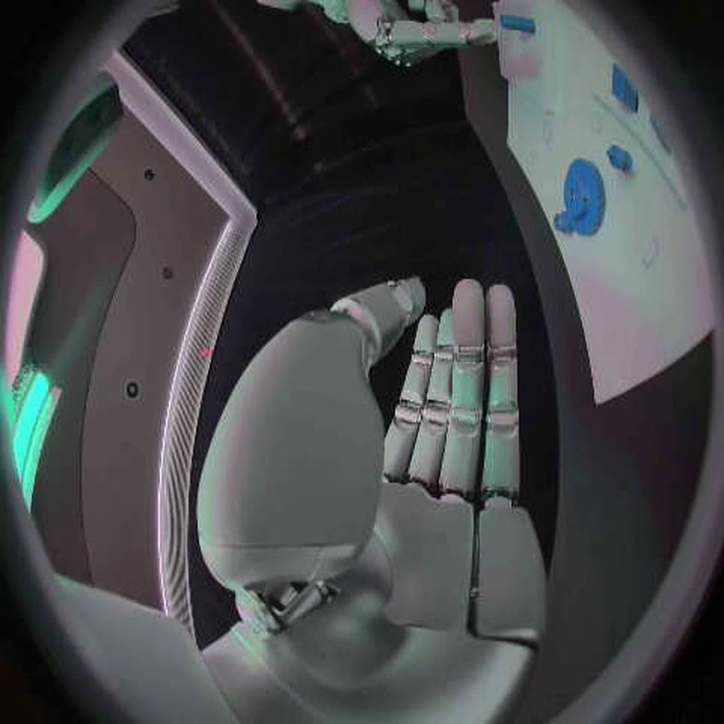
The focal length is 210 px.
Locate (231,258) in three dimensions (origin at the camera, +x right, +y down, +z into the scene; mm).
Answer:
(-988, -610, 1241)

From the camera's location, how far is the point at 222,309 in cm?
120.1

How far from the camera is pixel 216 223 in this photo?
3.803ft

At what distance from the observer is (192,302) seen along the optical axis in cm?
107.9

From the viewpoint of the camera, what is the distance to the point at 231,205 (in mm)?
1212

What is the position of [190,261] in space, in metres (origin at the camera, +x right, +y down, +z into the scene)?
(-1.220, -0.559, 1.044)

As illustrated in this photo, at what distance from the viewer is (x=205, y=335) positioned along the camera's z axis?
3.673 ft

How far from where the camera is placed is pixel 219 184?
110.4cm

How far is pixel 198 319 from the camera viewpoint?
3.550 feet

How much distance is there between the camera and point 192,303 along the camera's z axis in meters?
1.079

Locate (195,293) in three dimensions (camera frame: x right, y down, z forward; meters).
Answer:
(-1.182, -0.379, 1.091)

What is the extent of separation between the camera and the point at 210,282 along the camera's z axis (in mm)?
1137
